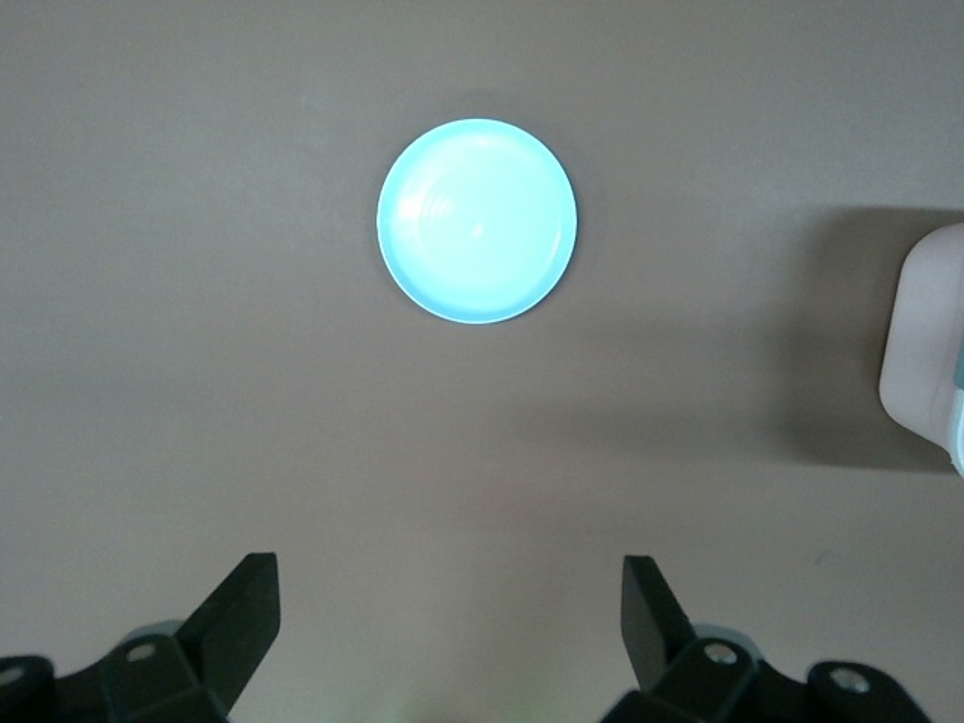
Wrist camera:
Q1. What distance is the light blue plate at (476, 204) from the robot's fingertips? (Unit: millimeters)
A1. 442 mm

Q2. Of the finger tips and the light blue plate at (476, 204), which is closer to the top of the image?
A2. the light blue plate at (476, 204)

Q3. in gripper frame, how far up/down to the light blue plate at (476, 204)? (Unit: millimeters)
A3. up 182 mm

